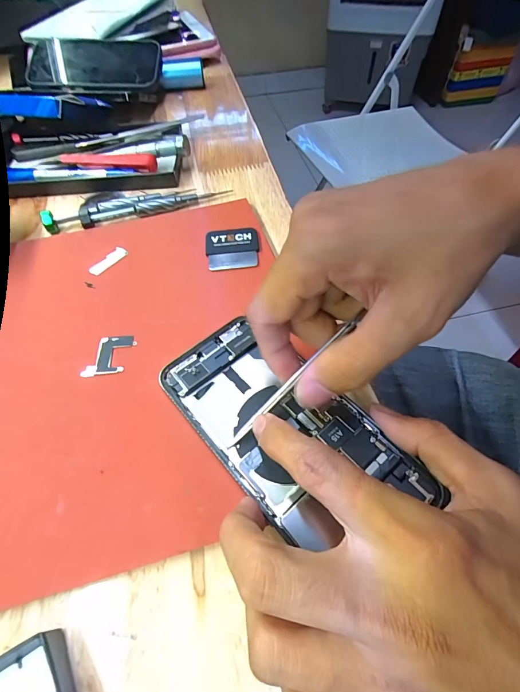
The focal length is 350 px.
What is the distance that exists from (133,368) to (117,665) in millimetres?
138

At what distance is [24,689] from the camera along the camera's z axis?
138 mm

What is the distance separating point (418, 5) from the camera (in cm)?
127.2

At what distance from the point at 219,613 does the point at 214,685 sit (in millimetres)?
23

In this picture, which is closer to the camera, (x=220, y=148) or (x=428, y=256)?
(x=428, y=256)

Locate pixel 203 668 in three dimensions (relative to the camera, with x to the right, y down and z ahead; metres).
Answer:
(-0.023, 0.130, 0.142)

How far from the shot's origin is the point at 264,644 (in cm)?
11.3

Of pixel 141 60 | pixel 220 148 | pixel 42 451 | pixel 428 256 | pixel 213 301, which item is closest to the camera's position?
pixel 428 256

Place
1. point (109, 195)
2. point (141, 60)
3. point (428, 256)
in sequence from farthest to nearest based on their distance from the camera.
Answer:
point (141, 60)
point (109, 195)
point (428, 256)

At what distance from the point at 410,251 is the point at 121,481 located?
169 mm

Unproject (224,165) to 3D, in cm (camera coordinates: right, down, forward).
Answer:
(-3.5, -17.7, 34.7)

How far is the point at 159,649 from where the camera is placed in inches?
5.76

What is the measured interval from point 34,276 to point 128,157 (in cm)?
14.7

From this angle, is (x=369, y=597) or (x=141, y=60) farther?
(x=141, y=60)

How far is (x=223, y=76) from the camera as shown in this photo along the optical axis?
1.527 ft

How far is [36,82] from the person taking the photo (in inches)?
15.28

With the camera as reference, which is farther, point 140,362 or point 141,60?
point 141,60

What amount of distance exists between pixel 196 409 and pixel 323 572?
0.106 meters

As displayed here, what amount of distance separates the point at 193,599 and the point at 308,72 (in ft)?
7.229

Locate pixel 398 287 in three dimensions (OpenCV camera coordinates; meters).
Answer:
(0.054, -0.023, 0.138)

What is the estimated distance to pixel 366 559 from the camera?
0.119 m

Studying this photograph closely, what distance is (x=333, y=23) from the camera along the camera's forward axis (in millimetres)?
1394

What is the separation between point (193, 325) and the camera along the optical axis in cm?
23.1
